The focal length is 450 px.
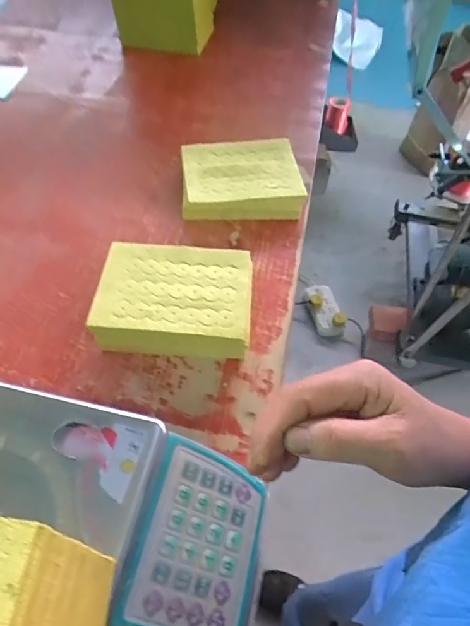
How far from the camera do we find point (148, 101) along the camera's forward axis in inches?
28.88

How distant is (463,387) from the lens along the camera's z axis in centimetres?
151.4

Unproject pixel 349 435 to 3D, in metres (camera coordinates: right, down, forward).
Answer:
(0.064, 0.069, 0.249)

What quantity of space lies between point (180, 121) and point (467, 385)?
4.250ft

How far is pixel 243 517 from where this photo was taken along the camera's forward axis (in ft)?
1.186

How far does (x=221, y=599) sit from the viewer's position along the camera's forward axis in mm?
326

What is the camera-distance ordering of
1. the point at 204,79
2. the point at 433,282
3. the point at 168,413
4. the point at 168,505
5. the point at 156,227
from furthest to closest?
the point at 433,282
the point at 204,79
the point at 156,227
the point at 168,413
the point at 168,505

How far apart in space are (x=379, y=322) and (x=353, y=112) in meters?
1.002

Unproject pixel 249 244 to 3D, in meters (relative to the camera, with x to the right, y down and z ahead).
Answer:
(0.019, -0.090, 0.590)

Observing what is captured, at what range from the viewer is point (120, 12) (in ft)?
2.578

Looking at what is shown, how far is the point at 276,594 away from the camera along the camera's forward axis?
1.103 m

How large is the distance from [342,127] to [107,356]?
1.702 meters

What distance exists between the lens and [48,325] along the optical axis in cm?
49.9

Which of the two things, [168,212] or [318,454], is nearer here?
[318,454]

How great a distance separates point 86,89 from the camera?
749 mm

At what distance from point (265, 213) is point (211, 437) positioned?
0.311 meters

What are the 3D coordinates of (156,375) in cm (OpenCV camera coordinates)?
(-8.4, 6.7, 47.4)

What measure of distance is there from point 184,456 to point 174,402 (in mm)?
110

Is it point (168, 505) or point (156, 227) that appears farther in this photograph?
point (156, 227)

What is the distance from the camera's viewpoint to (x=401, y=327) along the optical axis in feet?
4.375

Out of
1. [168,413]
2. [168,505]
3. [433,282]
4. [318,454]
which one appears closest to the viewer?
[318,454]

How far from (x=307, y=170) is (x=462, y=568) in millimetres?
569
